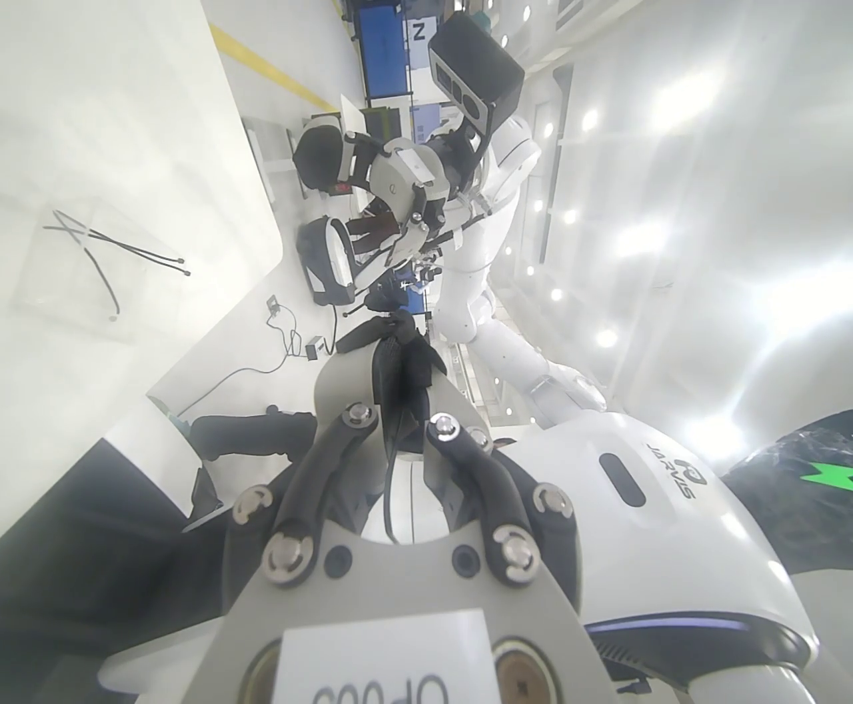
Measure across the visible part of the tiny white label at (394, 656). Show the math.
Real size ≈ 3.5 cm
Endpoints: (280, 656), (492, 656)
Size in pixels = 492 - 280 = 212 px
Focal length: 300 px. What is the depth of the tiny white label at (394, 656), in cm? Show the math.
Depth = focal length × real size / size in pixels = 300 × 3.5 / 212 = 5.0 cm
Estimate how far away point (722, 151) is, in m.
3.142
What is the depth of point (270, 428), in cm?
104.7
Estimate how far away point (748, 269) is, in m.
3.045
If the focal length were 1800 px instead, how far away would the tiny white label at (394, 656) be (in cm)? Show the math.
Depth = focal length × real size / size in pixels = 1800 × 3.5 / 212 = 29.7 cm
